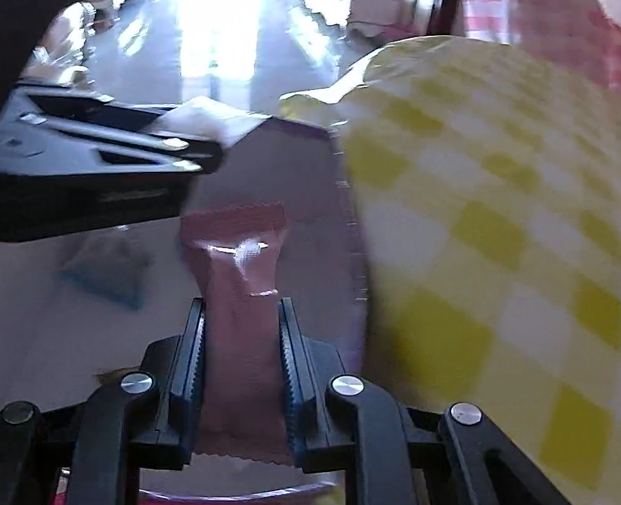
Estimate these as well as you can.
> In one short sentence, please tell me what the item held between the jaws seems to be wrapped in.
It seems to be wrapped in thin, shiny plastic or foil film.
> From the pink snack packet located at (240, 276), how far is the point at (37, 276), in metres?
0.271
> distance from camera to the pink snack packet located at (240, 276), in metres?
0.119
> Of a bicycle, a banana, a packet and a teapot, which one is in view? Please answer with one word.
Packet
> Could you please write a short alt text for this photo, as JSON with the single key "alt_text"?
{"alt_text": "Black gripper jaws holding a small sealed pink packet beside a yellow and white checked surface"}
